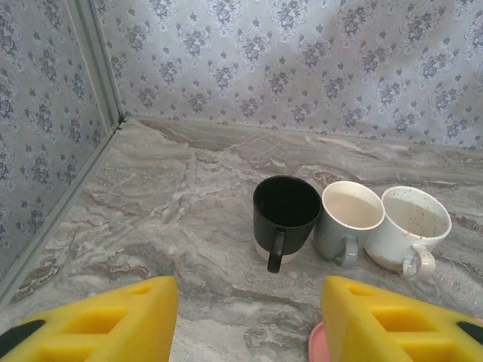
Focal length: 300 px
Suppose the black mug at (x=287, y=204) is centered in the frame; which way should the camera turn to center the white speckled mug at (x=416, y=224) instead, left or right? Right.
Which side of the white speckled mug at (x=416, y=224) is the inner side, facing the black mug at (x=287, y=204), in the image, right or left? Left.
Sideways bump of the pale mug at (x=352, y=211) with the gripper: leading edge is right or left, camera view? Right.
